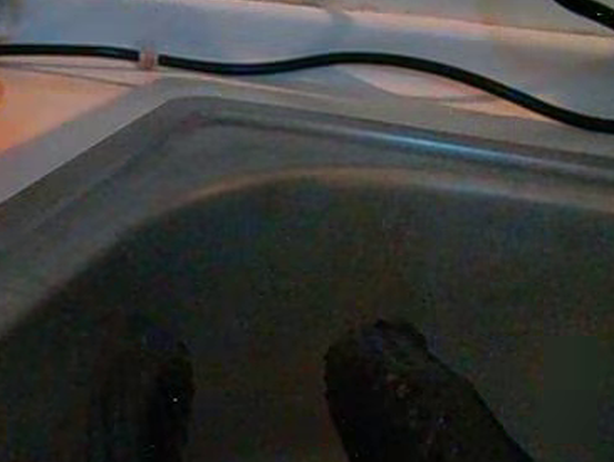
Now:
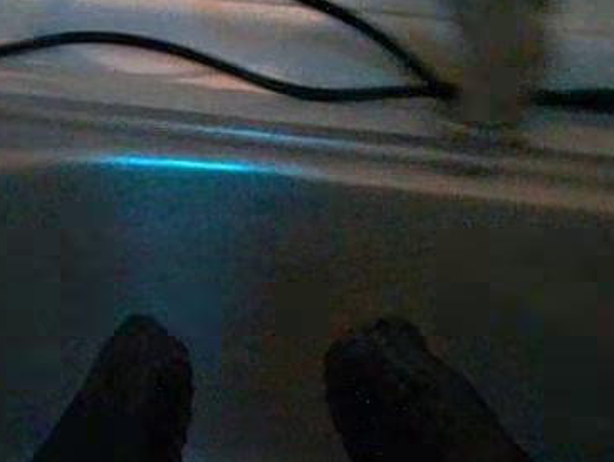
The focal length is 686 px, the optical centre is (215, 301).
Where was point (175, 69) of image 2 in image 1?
[449, 93]
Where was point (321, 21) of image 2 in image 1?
out of view
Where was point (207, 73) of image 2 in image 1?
[485, 98]
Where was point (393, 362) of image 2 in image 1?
on the gripper
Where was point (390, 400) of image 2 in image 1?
on the gripper
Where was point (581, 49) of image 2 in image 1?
out of view
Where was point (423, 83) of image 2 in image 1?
out of view
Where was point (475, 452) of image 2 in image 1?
on the gripper
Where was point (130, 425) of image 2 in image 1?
on the gripper
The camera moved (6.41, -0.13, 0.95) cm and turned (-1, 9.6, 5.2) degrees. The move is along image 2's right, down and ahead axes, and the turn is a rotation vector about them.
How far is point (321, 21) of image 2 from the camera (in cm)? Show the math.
In image 1: out of view, so can't triangulate
Depth ≈ 29.2 cm
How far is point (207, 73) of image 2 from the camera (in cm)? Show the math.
In image 1: (485, 98)
Lens distortion: small
Without the rotation = (485, 98) rotated by (1, -9.6, -5.2) degrees = (342, 77)
Shift in x = 342 − 207 = 135 px
Pixels from centre = 342 − 215 = 127 px
Depth = (focal length × move right − pixels from centre × move ahead) / shift = (686 × 6.41 − 127 × 0.95) / 135 = (4397.26 − 120.65) / 135 = 4276.61 / 135 = 31.7 cm
